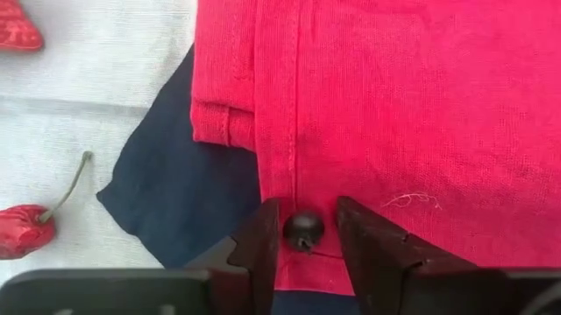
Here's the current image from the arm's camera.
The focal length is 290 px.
[request] From this vantage point, how far off is point column 113, row 172 in cm? Return JSON.
[reply] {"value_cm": 11.9}
[request] Report the depth value at point column 139, row 297. Report lengths in cm. Return JSON.
[reply] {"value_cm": 3.6}
[request] Check whether point column 40, row 249 lies at a greater depth than point column 267, row 94. Return JSON.
[reply] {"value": true}
[request] distance from camera to point column 257, row 281 in cm? Return JSON.
[reply] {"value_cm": 6.3}
[request] What's the camera depth reading for point column 347, row 44 in cm? Return JSON.
[reply] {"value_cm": 9.3}
[request] the depth at point column 410, row 167 in cm? Return JSON.
[reply] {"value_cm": 9.1}
[request] Next, the distance between point column 113, row 172 and point column 257, row 281. Report lengths in cm. Return JSON.
[reply] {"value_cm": 8.8}
